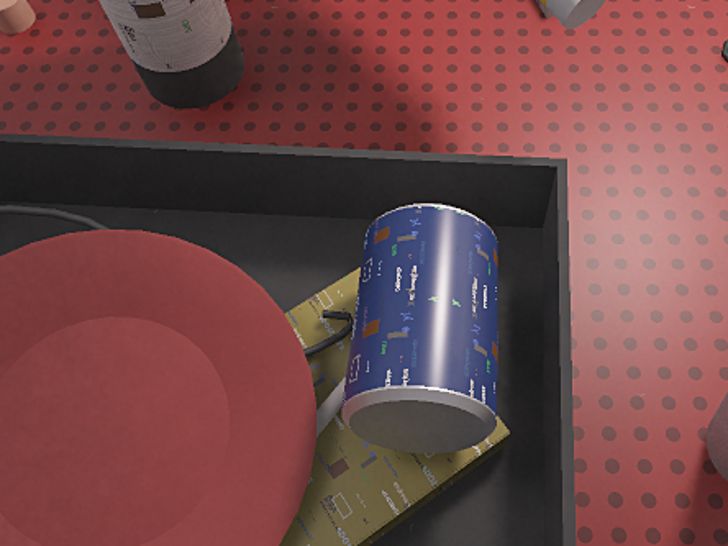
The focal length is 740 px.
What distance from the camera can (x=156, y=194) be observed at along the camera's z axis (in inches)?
19.57

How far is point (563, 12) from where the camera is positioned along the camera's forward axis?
370mm

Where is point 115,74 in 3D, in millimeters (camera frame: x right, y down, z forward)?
(-187, -152, 577)

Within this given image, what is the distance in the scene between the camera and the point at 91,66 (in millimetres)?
583

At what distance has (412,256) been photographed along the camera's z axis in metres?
0.362

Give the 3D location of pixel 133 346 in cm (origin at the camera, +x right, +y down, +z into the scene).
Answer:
(-11.9, 3.8, 40.2)

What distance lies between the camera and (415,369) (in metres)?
0.328

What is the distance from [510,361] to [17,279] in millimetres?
272

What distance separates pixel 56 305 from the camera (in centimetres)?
39.7

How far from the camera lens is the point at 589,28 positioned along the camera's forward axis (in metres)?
0.555

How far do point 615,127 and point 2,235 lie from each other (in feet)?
1.402

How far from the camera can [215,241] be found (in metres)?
0.499
